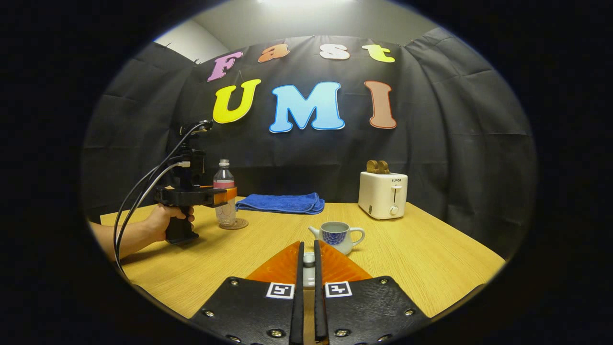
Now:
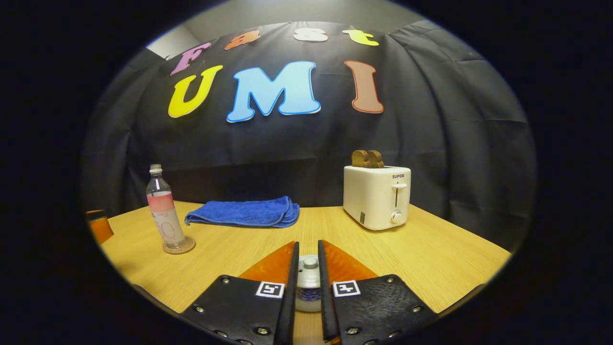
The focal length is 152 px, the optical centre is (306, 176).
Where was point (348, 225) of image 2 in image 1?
[360, 215]
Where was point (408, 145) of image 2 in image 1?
[415, 156]
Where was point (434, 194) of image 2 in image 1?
[434, 198]
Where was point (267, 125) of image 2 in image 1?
[302, 137]
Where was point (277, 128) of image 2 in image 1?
[310, 139]
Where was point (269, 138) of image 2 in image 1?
[304, 147]
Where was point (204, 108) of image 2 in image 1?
[248, 117]
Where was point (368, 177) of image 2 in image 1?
[376, 180]
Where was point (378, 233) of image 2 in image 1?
[381, 221]
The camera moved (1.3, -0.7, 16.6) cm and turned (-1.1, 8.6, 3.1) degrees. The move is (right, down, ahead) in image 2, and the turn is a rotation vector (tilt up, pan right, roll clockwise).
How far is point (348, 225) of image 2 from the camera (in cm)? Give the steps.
In image 1: (360, 215)
Lens distortion: too large to triangulate
Depth ~ 39.5 cm
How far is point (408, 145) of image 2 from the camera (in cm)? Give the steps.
In image 1: (415, 156)
Lens distortion: too large to triangulate
Depth ~ 54.2 cm
